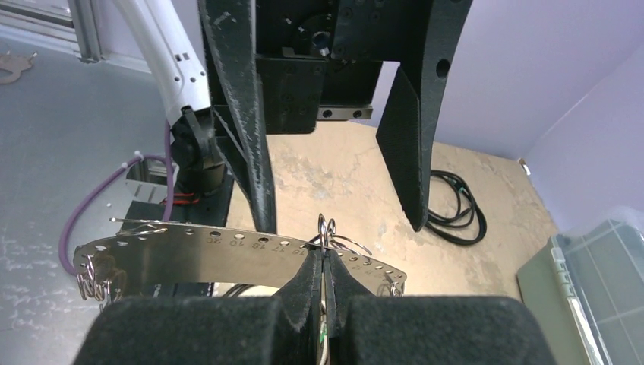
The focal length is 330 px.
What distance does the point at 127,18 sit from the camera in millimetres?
388

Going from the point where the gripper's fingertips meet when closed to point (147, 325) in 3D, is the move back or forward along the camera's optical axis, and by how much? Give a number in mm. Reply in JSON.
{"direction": "back", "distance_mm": 116}

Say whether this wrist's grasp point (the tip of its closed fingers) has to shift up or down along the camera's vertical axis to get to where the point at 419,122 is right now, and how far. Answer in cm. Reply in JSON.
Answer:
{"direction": "up", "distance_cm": 5.7}

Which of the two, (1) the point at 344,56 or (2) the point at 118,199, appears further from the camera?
(2) the point at 118,199

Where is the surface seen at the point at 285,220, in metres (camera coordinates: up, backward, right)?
(-0.054, -0.526, -0.069)

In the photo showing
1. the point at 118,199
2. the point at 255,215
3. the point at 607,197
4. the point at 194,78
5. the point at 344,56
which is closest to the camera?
the point at 255,215

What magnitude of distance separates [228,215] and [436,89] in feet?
1.335

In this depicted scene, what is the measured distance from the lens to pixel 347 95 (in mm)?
204

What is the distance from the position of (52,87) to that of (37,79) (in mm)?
27

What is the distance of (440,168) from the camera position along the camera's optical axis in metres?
0.747

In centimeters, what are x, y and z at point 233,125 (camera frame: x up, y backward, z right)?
(3.1, -16.6, -4.8)

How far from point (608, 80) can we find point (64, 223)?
104.0 centimetres

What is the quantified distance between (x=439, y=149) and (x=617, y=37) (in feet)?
1.334

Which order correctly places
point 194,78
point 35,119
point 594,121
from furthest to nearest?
point 594,121, point 35,119, point 194,78

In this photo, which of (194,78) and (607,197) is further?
(607,197)

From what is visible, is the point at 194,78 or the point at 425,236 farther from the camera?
the point at 425,236

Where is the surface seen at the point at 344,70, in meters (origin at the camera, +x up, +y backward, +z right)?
(0.067, -0.188, 0.009)

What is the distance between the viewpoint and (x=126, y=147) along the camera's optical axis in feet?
1.686

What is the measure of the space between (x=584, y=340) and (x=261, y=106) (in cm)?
50.2

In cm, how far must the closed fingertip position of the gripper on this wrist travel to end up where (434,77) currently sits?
9.4

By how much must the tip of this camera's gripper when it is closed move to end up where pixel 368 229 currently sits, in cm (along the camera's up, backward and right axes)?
(-4.6, -41.9, 7.1)

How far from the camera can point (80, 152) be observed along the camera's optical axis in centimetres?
48.3

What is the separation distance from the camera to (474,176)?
0.767m

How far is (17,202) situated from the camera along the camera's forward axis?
1.344 feet

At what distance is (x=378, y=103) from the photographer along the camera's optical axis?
0.763 meters

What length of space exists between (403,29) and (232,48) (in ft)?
0.281

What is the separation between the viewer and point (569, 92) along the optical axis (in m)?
0.762
